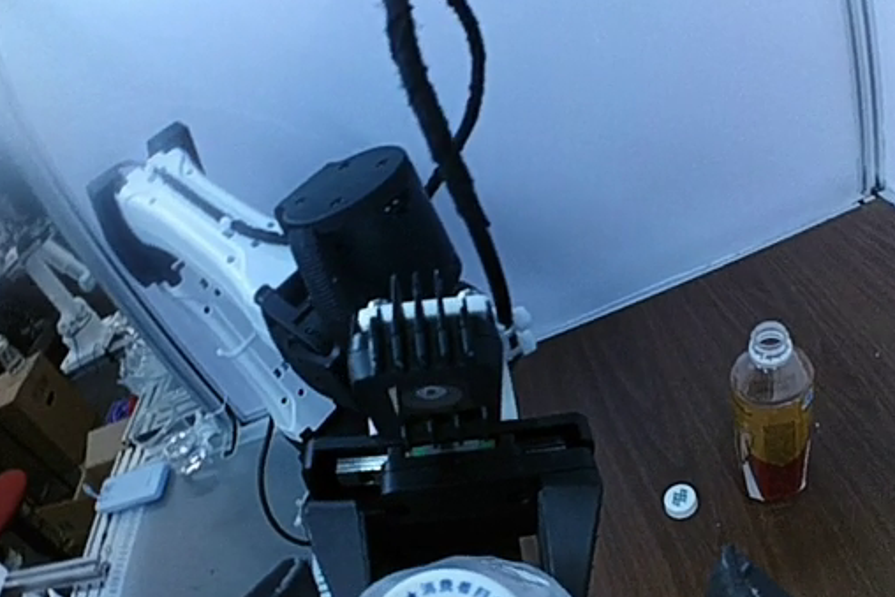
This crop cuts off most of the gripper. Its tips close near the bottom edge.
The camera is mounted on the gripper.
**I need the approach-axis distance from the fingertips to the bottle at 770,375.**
approximately 267 mm

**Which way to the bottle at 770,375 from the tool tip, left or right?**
right

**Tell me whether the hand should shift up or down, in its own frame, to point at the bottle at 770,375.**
down

